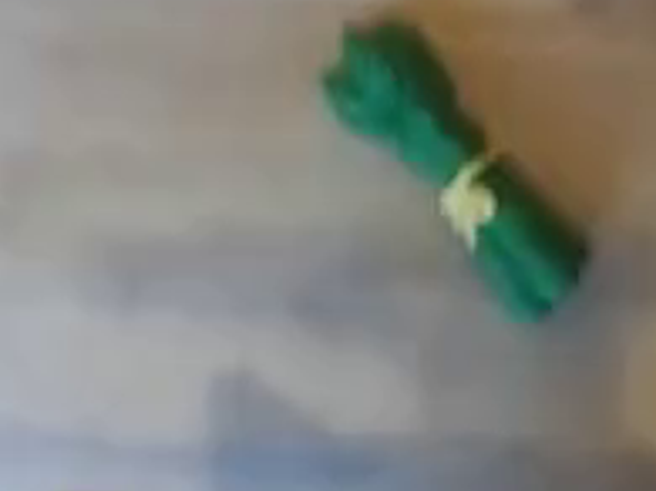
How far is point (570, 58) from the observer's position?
39.3 centimetres

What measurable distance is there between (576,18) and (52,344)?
193 millimetres

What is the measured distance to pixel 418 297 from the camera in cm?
37.9

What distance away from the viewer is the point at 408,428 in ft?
1.218

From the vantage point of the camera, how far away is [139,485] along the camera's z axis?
370 mm

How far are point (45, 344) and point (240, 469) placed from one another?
2.83 inches

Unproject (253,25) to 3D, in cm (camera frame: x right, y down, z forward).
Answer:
(-2.3, -6.8, 39.7)

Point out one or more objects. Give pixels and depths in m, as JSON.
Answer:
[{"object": "vegetable", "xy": [459, 169], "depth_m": 0.370}]

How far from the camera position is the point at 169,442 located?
373 mm

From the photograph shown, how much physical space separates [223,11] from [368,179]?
0.231 feet

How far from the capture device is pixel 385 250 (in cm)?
38.2

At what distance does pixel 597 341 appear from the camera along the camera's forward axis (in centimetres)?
37.5

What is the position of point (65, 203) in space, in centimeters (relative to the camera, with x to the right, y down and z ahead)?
(-8.1, -1.2, 38.7)

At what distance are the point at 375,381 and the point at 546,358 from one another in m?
0.053

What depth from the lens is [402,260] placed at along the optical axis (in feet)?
1.252
